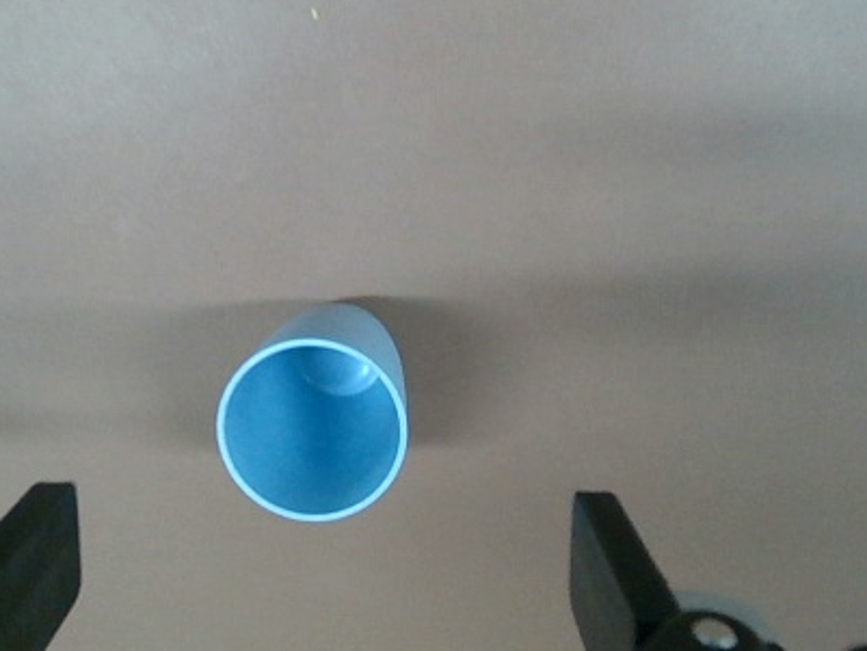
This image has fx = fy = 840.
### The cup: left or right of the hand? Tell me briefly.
Left!

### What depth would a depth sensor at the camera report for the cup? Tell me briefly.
436 mm or so.

